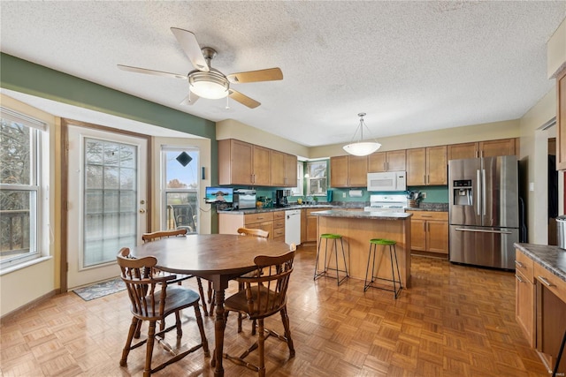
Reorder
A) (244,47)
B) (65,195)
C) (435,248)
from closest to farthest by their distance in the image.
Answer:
(244,47) → (65,195) → (435,248)

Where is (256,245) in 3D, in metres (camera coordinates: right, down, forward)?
(-0.23, 0.50, 2.10)

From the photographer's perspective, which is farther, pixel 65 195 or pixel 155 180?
pixel 155 180

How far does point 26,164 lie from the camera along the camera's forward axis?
260cm

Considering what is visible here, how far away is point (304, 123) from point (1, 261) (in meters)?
4.05

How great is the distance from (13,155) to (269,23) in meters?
2.92

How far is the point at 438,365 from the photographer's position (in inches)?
65.4

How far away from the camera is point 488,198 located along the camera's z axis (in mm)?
3791

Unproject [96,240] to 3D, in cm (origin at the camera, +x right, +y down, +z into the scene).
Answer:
(-248, 70, 319)

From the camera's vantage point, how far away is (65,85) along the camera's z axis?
2412mm

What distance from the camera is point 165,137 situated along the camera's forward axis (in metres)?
3.78

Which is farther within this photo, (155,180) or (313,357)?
(155,180)

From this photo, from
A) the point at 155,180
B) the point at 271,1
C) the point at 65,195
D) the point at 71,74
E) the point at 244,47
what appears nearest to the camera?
the point at 271,1

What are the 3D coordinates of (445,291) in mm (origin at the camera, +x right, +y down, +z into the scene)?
(1964, 1252, 2900)

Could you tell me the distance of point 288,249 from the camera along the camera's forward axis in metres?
1.98

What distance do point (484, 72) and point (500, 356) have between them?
2523 mm

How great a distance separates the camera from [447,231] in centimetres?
425

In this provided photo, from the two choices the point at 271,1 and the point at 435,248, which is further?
the point at 435,248

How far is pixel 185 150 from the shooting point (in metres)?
3.97

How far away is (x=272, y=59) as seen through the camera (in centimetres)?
216

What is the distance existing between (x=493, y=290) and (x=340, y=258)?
1844 millimetres

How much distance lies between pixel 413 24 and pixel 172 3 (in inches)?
65.1

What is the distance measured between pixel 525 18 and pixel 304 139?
3875mm
